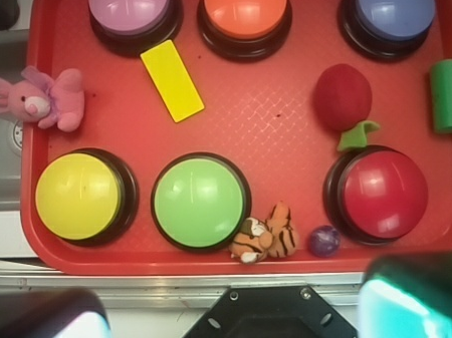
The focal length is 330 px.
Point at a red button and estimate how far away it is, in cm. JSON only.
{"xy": [380, 192], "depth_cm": 26.5}
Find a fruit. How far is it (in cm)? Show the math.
Position in the image: (343, 97)
Edges: (326, 68), (355, 126)
Size in the image = √((355 - 326)² + (126 - 68)²) = 65 px
True size ≈ 5.4 cm
Depth = focal length · true size / size in the image = 330 · 5.4 / 65 = 27.4 cm
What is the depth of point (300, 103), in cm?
30.3
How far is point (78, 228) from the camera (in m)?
0.275
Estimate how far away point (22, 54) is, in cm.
31.7
